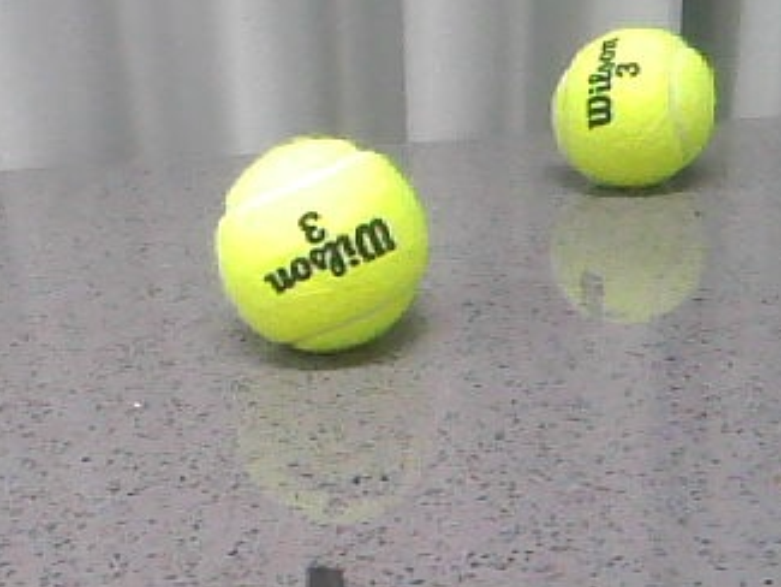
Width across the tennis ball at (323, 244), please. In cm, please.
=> 6.6 cm.
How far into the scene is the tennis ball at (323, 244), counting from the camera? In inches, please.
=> 13.6 in.
